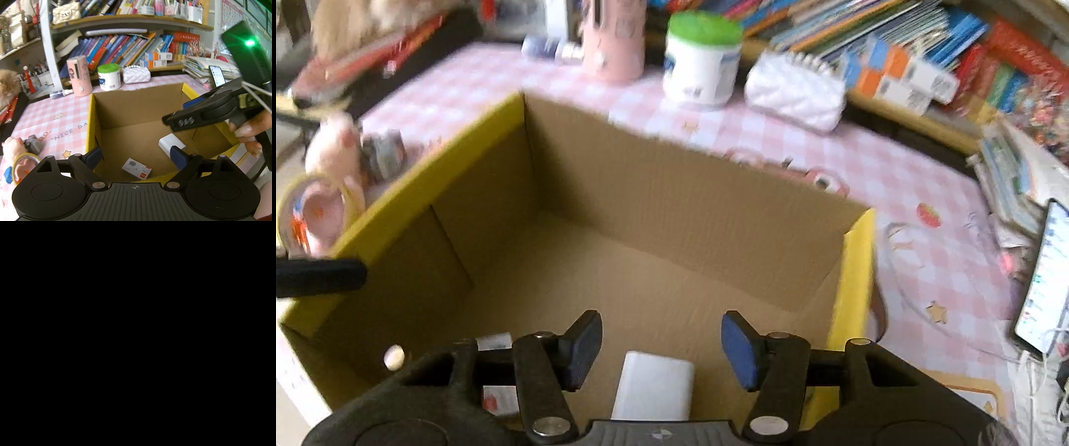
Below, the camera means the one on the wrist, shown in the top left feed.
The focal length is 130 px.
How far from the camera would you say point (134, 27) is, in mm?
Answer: 582 millimetres, roughly.
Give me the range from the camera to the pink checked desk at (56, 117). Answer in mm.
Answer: That's 402 millimetres.
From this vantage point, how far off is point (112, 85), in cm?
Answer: About 51.0 centimetres.
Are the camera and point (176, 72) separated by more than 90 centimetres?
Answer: No.
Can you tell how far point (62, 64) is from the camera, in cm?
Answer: Close to 52.7 centimetres.
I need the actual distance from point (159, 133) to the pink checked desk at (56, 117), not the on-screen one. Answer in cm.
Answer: About 36.5 centimetres, straight-line.
